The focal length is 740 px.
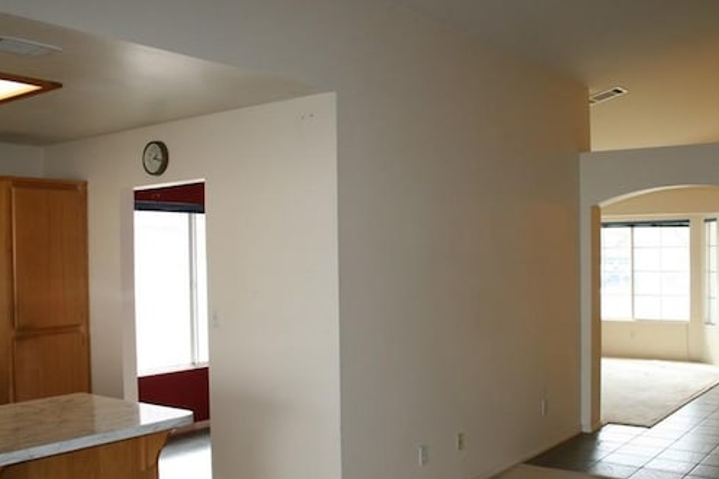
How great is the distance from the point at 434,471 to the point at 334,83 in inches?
93.2

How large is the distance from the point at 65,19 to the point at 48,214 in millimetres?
2681

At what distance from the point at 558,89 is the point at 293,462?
384 centimetres

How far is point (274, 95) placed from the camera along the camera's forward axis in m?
3.93

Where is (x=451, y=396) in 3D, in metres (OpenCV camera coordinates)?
(0.58, 0.99, 4.64)

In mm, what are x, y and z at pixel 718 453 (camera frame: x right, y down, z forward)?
(2746, 1636, 5542)

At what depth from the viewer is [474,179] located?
4.94m

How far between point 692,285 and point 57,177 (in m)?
8.50

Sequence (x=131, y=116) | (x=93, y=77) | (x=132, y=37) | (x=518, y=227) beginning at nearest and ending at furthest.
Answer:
1. (x=132, y=37)
2. (x=93, y=77)
3. (x=131, y=116)
4. (x=518, y=227)

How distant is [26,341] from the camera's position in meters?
4.97

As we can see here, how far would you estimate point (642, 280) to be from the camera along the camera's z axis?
36.1 feet

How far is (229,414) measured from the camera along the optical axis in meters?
4.36

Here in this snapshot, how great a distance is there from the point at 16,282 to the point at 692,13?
16.0 feet

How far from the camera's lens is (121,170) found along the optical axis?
16.8ft

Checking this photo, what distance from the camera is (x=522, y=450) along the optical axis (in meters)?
5.41

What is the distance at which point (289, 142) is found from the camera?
4044mm

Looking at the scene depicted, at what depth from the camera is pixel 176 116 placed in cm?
454

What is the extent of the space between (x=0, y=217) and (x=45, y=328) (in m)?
0.80

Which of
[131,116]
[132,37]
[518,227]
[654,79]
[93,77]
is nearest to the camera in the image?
[132,37]

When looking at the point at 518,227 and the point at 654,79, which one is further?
the point at 654,79

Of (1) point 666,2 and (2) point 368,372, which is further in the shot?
(1) point 666,2

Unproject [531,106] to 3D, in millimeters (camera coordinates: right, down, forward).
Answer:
(1328, -1024, 5719)
